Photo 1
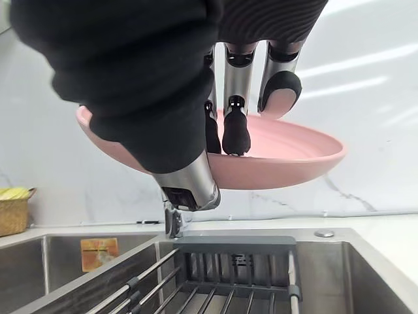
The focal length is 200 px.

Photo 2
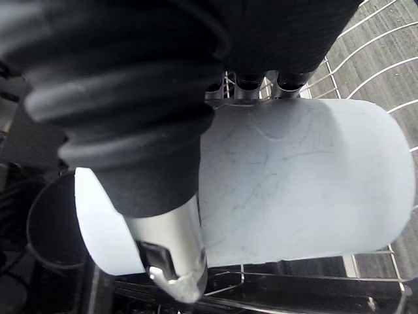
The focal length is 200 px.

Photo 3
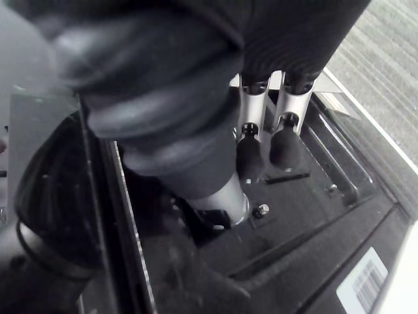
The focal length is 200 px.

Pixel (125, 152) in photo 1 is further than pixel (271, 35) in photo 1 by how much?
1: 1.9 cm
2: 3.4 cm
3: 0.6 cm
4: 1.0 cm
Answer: 2
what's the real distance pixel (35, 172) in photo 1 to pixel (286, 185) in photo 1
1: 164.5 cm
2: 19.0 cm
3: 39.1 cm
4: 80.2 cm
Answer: 4
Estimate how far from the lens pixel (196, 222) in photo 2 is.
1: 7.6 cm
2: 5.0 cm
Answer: 1
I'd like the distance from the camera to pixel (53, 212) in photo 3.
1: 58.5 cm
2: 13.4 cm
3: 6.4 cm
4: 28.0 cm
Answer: 3
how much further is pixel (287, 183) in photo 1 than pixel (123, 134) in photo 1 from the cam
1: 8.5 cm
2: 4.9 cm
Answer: 2
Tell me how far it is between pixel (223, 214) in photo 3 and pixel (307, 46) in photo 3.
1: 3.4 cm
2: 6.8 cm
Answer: 2
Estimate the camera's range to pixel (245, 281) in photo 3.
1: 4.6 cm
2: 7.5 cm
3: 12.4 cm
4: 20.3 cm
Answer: 2
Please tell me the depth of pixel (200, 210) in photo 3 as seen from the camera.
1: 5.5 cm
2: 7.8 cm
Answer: 2
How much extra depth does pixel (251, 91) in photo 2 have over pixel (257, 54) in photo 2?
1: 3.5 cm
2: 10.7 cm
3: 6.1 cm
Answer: 3
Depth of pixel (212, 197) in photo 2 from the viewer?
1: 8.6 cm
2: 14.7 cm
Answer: 1
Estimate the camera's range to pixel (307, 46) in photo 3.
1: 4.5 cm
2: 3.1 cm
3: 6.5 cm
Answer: 3
